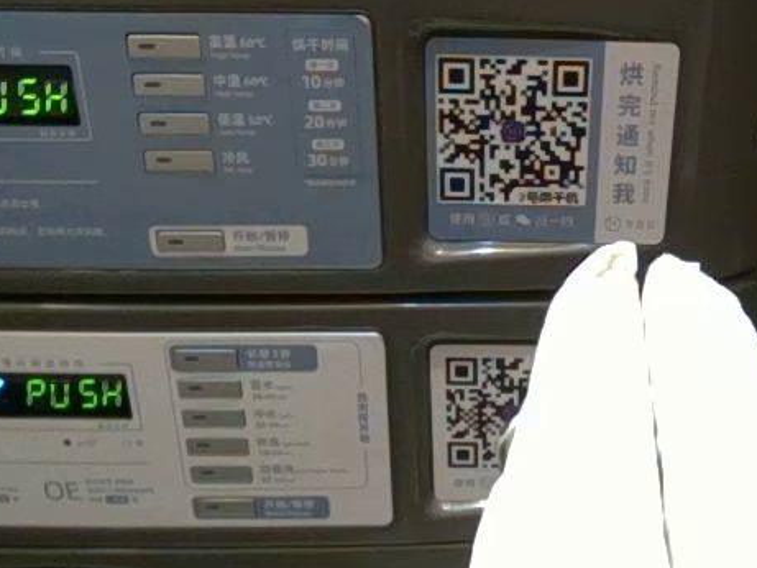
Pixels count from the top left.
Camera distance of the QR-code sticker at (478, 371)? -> Roughly 19.3 in.
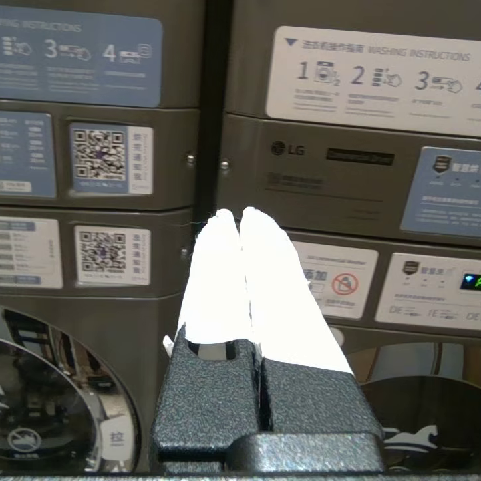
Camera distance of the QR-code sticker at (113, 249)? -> Roughly 23.5 in.
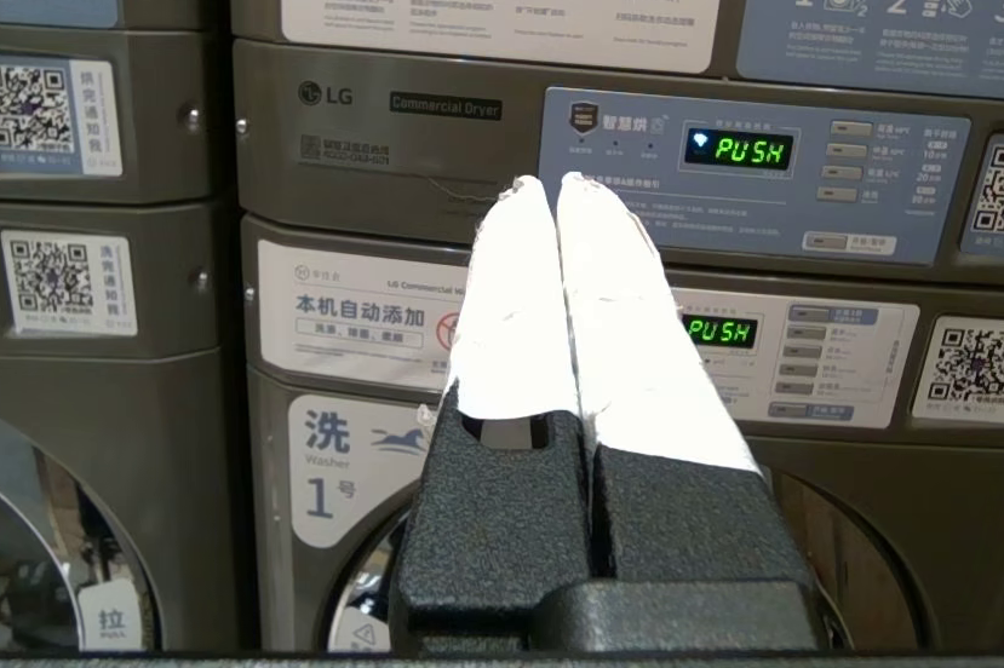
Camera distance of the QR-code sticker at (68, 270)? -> Roughly 24.4 in.
